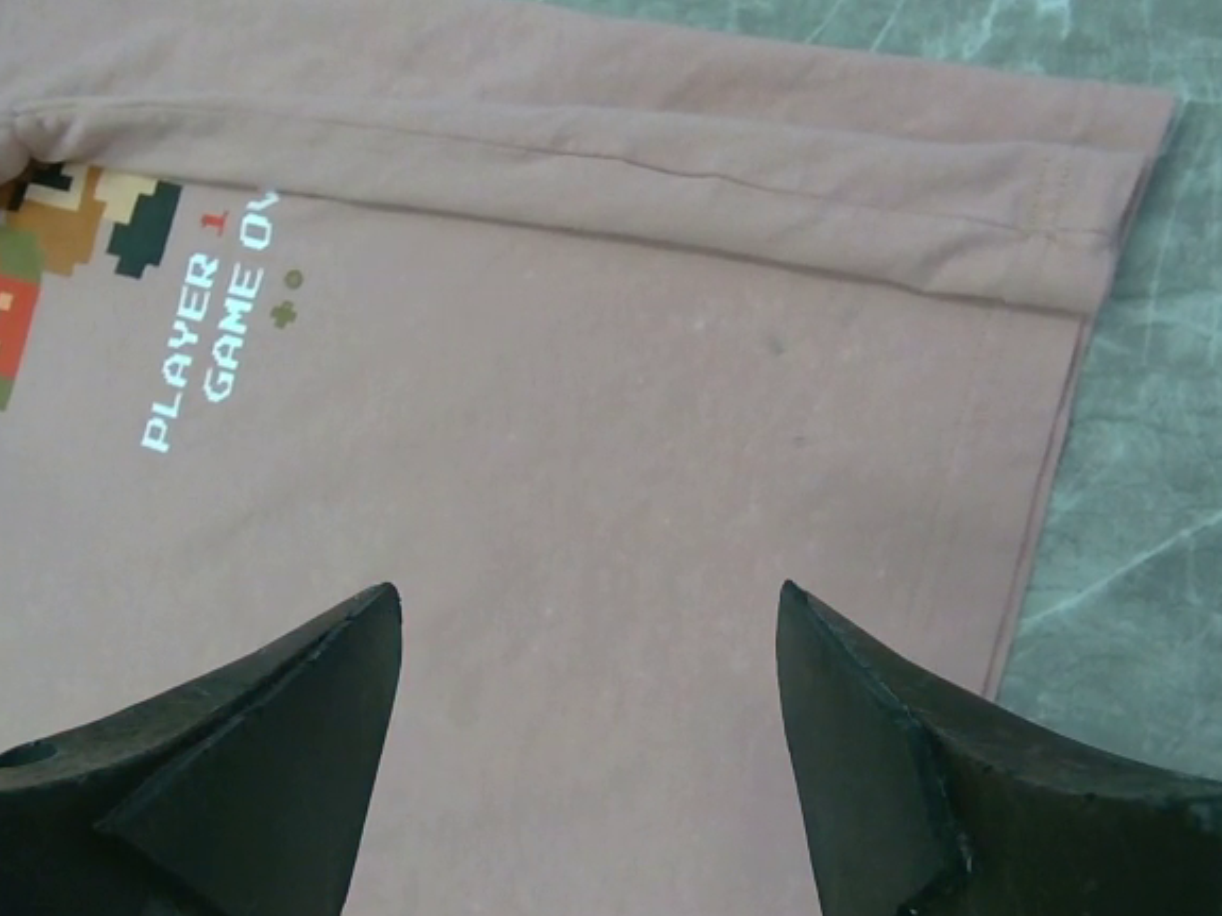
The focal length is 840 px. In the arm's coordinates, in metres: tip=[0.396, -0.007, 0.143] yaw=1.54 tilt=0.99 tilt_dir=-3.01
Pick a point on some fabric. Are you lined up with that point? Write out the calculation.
Fabric: at (581, 328)
Going straight down, the gripper lands at: (692, 595)
Error right in the picture ~ -0.038 m
Error up in the picture ~ 0.091 m
Picture right, in the arm's axes = (cos(yaw), sin(yaw)) = (cos(1.54), sin(1.54)) = (0.031, 1.000)
Picture up, in the arm's axes = (-sin(yaw), cos(yaw)) = (-1.000, 0.031)
Move = error right * picture right + error up * picture up = -0.038 * (0.031, 1.000) + 0.091 * (-1.000, 0.031) = (-0.092, -0.035) m
New position = tip + move = (0.396, -0.007) + (-0.092, -0.035) = (0.304, -0.042) m
Distance to move = sqrt((-0.092)**2 + (-0.035)**2) = 0.098 m
Lined up (within 0.02 m)? 0.098 >= 0.02, so no
